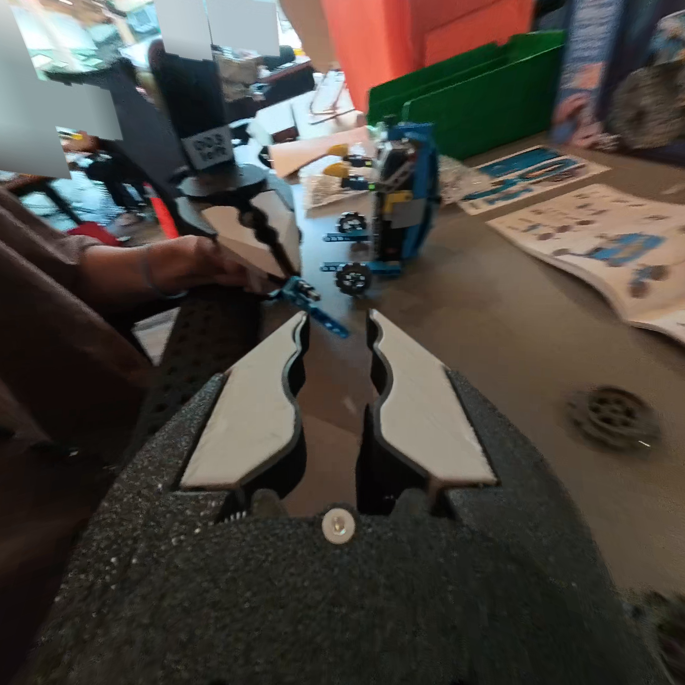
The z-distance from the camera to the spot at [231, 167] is 27 centimeters.
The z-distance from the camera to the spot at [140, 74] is 118 centimeters.
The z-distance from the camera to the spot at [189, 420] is 8 centimeters.
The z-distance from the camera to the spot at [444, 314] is 26 centimeters.
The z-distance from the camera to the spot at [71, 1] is 387 centimeters.
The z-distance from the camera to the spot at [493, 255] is 30 centimeters.
